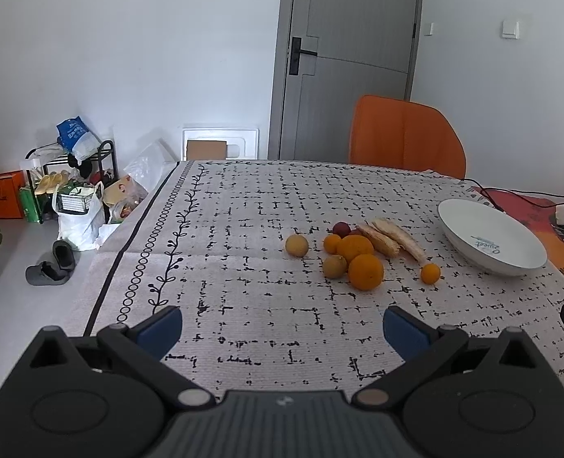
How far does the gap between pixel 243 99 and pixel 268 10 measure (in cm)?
58.3

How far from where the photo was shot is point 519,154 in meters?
0.917

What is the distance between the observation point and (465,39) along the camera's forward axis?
3.699ft

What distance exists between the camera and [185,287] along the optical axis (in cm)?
30.1

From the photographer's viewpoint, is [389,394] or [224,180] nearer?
[389,394]

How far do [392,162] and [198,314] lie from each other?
86.2 centimetres

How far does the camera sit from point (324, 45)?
156.8 cm

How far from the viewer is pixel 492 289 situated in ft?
1.072

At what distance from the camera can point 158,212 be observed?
42.5 centimetres

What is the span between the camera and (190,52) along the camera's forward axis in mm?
1516

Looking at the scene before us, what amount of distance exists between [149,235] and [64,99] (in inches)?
74.99

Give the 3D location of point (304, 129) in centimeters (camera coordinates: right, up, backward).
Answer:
(13.9, 61.9, -182.4)

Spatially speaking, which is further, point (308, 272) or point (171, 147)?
point (171, 147)

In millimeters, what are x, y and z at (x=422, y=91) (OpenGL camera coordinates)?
(871, 857, -1611)

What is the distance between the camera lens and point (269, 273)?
33.3cm

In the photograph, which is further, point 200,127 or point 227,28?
point 200,127

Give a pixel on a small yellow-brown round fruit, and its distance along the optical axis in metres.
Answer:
(296, 245), 0.356 metres

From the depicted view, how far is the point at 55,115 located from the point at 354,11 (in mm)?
2045

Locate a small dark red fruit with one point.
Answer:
[341,229]

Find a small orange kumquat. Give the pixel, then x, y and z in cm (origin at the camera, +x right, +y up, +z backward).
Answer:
(429, 273), at (17.4, -5.1, -32.7)
